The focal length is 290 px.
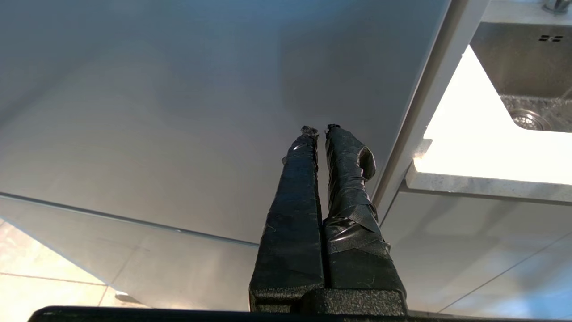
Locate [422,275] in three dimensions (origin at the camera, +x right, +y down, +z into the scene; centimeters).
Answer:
(32.7, 26.7, 70.8)

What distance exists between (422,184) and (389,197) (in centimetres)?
7.1

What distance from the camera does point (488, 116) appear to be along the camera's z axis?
18.00 inches

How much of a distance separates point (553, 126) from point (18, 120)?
3.435 ft

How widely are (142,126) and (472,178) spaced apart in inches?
15.68

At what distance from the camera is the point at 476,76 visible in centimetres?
52.8

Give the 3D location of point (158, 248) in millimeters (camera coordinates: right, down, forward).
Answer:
(-210, 134, 472)

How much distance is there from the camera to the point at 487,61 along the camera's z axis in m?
0.753

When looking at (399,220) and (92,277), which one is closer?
(399,220)

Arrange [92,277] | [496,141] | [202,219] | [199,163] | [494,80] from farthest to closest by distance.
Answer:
[92,277], [494,80], [496,141], [202,219], [199,163]

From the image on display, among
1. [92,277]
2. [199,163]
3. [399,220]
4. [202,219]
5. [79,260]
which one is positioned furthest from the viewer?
[92,277]

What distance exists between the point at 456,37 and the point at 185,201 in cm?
32.1

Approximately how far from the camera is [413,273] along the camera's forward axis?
70.4cm

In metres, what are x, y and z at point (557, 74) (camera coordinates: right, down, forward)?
(0.706, -0.242, 0.763)

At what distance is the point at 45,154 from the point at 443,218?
0.561 metres

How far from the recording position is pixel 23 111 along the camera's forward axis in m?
0.247

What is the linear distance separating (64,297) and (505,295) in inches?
54.83

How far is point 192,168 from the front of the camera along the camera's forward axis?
0.271 m

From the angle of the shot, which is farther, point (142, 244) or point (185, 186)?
point (142, 244)

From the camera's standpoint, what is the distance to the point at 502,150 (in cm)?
41.1

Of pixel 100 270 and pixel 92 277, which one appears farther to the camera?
pixel 92 277

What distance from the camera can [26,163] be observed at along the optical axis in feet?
1.065

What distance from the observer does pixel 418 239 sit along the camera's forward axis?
56.4 centimetres
